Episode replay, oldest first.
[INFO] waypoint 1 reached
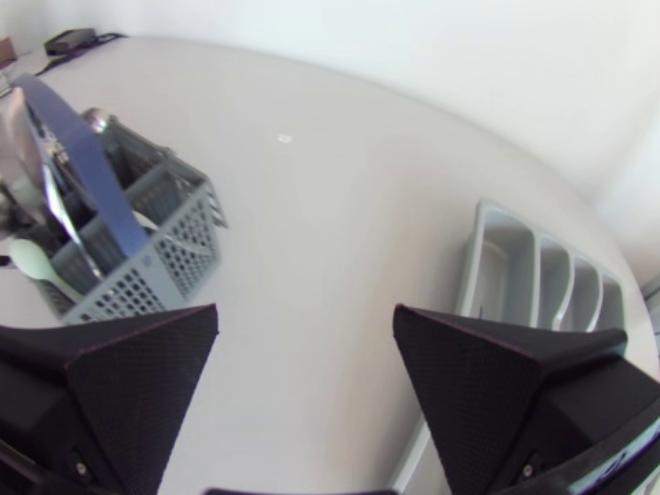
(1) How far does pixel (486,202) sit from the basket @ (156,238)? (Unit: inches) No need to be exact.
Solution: around 13 inches
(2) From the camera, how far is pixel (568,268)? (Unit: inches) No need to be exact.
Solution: around 12 inches
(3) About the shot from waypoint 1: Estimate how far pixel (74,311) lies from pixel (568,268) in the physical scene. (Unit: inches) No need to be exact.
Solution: around 19 inches
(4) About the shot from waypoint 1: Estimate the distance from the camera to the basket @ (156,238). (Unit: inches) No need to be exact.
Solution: around 7 inches
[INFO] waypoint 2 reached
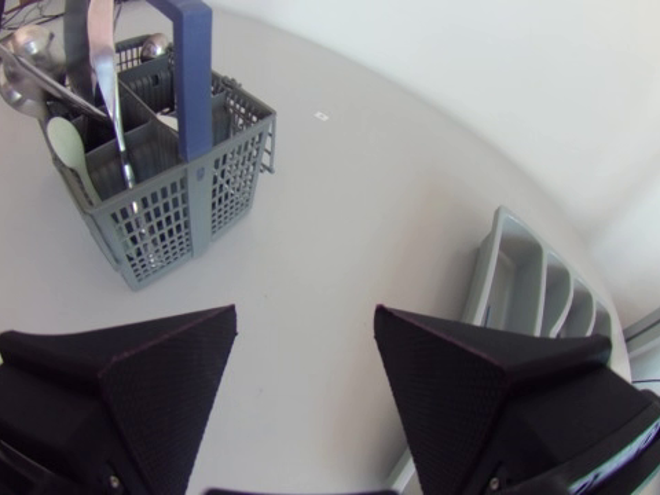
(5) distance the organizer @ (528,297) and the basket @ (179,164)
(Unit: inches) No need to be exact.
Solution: around 15 inches
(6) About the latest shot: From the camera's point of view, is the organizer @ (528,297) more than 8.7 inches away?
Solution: yep
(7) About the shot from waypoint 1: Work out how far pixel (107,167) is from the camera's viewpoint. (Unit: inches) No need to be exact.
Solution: around 5 inches
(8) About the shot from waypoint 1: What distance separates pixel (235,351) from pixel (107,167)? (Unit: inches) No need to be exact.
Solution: around 8 inches
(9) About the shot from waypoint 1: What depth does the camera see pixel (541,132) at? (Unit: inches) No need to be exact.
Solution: around 20 inches
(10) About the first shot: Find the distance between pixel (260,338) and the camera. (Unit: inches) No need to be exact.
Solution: around 11 inches
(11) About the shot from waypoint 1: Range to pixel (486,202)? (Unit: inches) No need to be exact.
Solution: around 13 inches
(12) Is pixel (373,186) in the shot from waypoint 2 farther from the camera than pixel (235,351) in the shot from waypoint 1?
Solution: yep
